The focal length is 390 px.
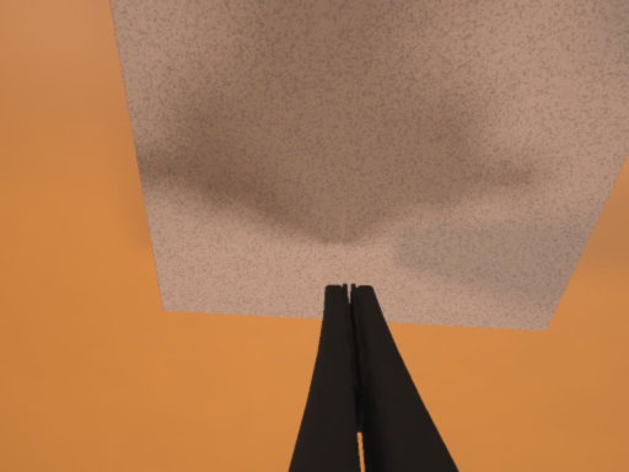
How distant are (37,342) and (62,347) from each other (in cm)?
1.4

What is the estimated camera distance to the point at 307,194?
0.142m

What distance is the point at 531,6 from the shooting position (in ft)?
0.368

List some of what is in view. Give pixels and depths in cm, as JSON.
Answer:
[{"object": "box", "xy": [375, 150], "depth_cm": 13.3}]

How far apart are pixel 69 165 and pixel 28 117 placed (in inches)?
0.93

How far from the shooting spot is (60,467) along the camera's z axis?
29.6 cm

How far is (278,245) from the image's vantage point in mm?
152

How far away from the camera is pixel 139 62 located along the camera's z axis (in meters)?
0.121

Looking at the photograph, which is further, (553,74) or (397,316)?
(397,316)

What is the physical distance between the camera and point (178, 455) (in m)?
0.286

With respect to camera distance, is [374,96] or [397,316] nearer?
[374,96]

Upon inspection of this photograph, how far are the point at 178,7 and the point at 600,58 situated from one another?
4.94 inches

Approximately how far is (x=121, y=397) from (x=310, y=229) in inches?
7.70

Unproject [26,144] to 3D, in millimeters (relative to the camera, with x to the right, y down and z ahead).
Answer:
(-126, -40, 173)

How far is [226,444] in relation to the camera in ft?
0.916

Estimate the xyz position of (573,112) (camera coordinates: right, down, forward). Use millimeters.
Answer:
(83, -40, 126)

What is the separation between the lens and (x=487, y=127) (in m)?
0.129
